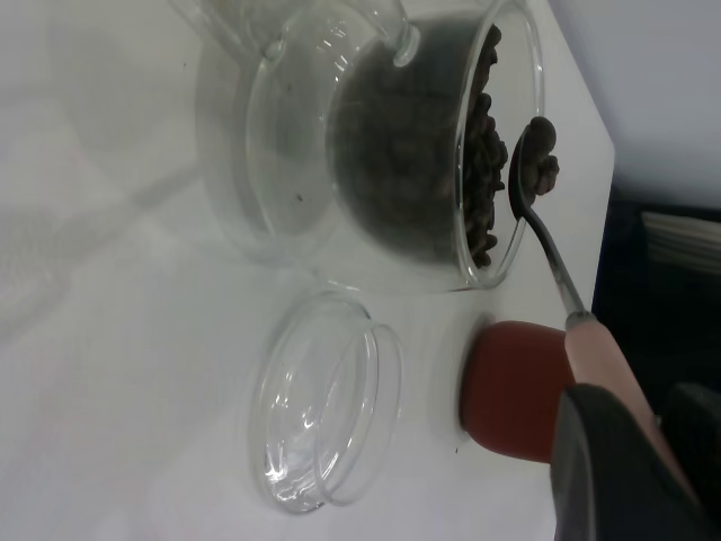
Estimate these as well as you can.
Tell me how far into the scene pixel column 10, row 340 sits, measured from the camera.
roughly 6.5 inches
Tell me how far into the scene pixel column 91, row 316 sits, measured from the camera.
roughly 7.3 inches
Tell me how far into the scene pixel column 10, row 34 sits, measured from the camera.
roughly 6.1 inches
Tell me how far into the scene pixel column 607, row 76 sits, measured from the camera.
roughly 27.4 inches
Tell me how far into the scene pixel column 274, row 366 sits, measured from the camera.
roughly 10.4 inches
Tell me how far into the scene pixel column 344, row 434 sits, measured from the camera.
roughly 12.8 inches
